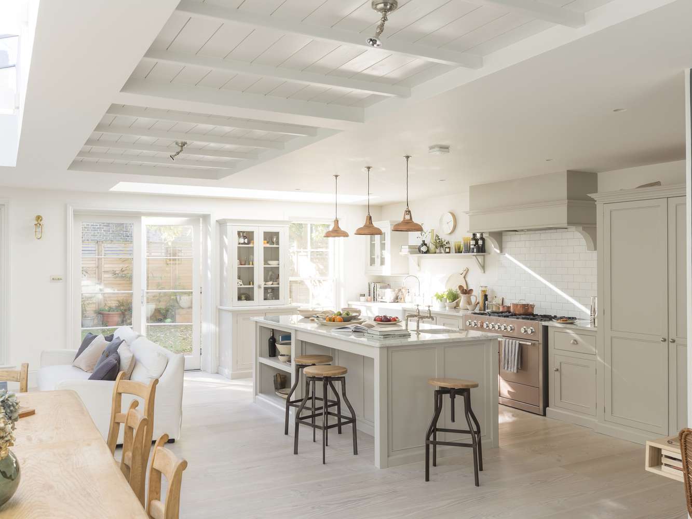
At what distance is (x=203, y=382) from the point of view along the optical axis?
768cm

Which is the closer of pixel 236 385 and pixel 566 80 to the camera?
pixel 566 80

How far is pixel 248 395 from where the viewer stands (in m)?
6.94

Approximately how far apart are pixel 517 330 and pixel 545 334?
0.32 meters

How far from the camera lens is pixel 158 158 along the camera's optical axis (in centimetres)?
571

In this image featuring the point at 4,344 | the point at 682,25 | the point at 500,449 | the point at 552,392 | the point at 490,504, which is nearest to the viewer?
the point at 682,25

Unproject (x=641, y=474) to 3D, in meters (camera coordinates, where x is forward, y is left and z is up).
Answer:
(4.37, -2.15, -1.57)

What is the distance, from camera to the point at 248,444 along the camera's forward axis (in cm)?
500

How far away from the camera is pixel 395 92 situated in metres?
3.57

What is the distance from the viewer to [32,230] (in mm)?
7182

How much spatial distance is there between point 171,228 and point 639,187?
19.6 ft

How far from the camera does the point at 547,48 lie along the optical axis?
108 inches

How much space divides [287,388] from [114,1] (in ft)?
15.7

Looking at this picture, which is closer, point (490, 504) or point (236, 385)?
point (490, 504)

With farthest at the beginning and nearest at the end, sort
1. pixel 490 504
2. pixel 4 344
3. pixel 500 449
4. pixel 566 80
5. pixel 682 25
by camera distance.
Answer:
pixel 4 344
pixel 500 449
pixel 490 504
pixel 566 80
pixel 682 25

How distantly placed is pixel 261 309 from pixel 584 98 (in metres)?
5.62

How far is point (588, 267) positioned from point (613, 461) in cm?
227

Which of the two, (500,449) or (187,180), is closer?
(500,449)

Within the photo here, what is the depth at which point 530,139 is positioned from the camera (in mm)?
4580

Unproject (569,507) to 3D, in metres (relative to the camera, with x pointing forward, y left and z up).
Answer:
(3.74, -1.40, -1.55)

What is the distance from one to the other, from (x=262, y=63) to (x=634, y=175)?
4348 millimetres

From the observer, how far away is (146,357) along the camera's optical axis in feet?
16.6

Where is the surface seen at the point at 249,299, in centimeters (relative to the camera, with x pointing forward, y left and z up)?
(825, 135, -56)
